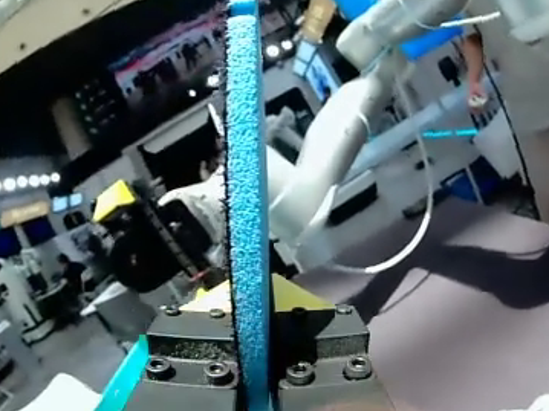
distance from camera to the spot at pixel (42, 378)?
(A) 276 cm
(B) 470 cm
A

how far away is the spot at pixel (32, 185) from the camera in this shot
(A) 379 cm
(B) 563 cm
B

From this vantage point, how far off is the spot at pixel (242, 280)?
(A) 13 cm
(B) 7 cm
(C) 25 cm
B

